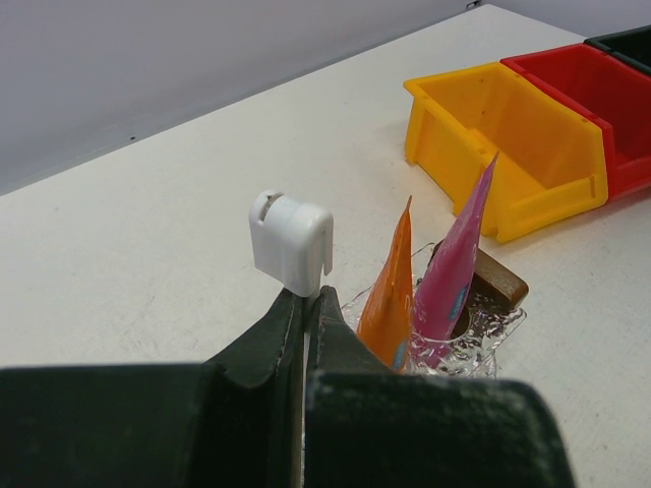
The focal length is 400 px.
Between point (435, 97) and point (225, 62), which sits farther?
point (225, 62)

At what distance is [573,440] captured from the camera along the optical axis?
0.842 feet

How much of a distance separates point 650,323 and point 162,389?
392 millimetres

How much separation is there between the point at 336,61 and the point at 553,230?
1.367ft

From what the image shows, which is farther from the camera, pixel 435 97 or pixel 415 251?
pixel 435 97

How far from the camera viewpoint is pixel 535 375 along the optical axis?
28.5 cm

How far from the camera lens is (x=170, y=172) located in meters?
0.424

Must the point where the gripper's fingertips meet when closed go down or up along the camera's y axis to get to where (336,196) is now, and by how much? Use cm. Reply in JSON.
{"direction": "up", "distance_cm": 6.9}

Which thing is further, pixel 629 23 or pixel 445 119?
pixel 629 23

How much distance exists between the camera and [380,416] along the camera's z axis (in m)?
0.031

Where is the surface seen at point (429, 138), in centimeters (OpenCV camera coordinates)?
(10.5, -10.8, 39.3)

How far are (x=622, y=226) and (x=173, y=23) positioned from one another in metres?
0.517

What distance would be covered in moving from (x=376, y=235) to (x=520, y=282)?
153 mm

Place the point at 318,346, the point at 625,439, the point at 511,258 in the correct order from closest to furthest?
the point at 318,346 → the point at 625,439 → the point at 511,258

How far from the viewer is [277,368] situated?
7.3 cm

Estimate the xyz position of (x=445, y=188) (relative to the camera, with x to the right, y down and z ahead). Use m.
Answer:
(0.122, -0.060, 0.400)

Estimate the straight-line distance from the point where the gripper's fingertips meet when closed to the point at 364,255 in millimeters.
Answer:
209

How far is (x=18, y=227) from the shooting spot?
37.2 cm

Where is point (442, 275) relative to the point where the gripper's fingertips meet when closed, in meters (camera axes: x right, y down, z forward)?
(0.063, -0.004, 0.043)

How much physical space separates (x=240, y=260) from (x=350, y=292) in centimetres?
10.0

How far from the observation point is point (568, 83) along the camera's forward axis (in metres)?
0.472

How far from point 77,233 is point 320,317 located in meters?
0.348

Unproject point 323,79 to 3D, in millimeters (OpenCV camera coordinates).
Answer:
(1, -234, 552)

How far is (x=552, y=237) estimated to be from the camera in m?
0.369

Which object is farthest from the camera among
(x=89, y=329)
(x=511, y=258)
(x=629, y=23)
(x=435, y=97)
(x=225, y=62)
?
(x=629, y=23)

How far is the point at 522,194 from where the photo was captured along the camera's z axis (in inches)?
15.86

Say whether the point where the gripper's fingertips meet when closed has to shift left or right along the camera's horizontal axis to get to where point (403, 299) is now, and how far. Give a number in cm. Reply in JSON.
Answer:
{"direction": "right", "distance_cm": 3.8}
